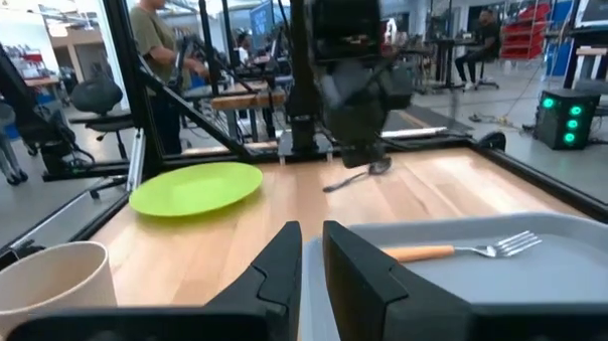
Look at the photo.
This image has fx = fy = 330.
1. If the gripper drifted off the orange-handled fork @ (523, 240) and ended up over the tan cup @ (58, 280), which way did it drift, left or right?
Left
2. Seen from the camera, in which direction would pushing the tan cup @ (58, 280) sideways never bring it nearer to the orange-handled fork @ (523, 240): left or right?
Left
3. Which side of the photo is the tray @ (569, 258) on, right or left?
Right
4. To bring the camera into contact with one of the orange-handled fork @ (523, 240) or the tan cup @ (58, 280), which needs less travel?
The tan cup
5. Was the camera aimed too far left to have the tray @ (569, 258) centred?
Yes
